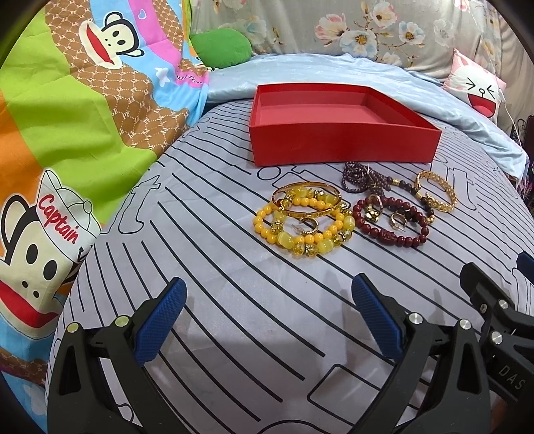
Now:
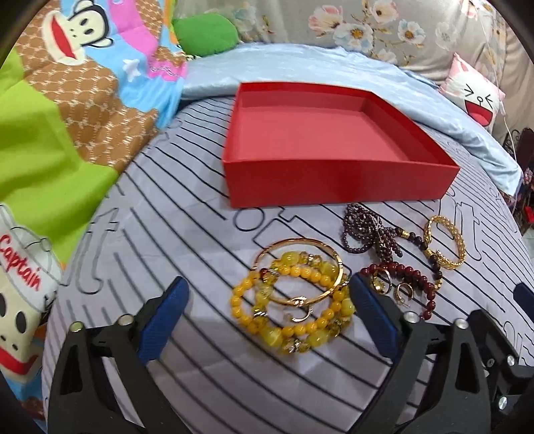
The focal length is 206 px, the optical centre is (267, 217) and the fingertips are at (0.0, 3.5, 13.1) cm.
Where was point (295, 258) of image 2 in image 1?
[304, 191]
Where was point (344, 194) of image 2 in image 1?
[344, 155]
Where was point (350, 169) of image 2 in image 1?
[348, 131]
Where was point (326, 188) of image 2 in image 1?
[329, 149]
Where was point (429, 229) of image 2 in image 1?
[418, 179]
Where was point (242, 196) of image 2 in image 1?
[263, 155]
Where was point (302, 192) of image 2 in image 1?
[309, 151]
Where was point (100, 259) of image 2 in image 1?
[142, 208]
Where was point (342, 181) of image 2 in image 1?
[341, 143]
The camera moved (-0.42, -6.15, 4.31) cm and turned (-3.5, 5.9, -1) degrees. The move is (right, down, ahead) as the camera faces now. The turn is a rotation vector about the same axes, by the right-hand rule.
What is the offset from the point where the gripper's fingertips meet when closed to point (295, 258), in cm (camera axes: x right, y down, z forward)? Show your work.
Same point in image 1: (304, 191)
Lens distortion: small
Without the rotation = (304, 191) rotated by (3.5, -5.9, 1) degrees = (283, 179)
Disparity in y = 179 - 258 = -79 px
Pixels from centre = 179 - 217 = -38 px
Depth = (focal length * move down - pixels from centre * move ahead) / disparity = (206 * (-6.15) - (-38) * 4.31) / (-79) = (-1266.9 - (-163.78)) / (-79) = -1103.12 / (-79) = 14.0 cm
Right of the camera = (x - centre x) * depth / focal length = (295 - 267) * 14.0 / 206 = 1.9 cm
Down from the camera = (y - centre y) * depth / focal length = (258 - 217) * 14.0 / 206 = 2.8 cm
Offset = (right, down, depth) - fingertips = (1.9, 2.8, 14.0) - (0.0, 3.5, 13.1) = (1.9, -0.7, 0.9) cm
Between the fingers? maybe
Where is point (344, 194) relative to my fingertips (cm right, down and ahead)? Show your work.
Same point in image 1: (344, 155)
Lens distortion: too large to triangulate
Depth by eye: about 16.5 cm
Right of the camera: about 6.6 cm
Down from the camera: about -1.9 cm
Offset = (right, down, depth) - fingertips = (6.6, -1.9, 16.5) - (0.0, 3.5, 13.1) = (6.6, -5.4, 3.4) cm
Between the fingers? no
